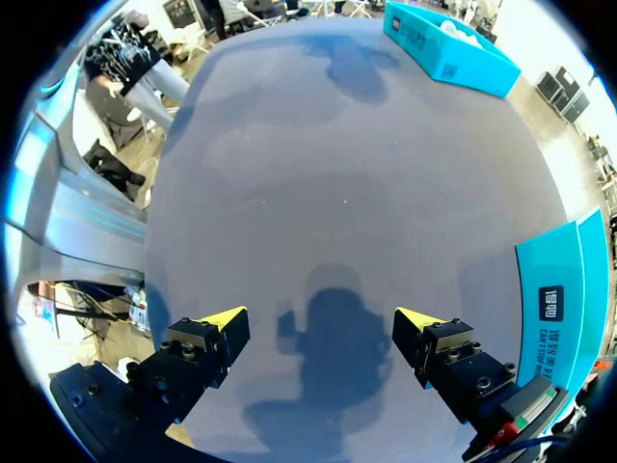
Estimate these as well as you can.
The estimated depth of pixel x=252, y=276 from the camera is 246 millimeters.
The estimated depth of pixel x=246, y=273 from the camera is 247 millimeters.
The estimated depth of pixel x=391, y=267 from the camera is 237 millimeters.
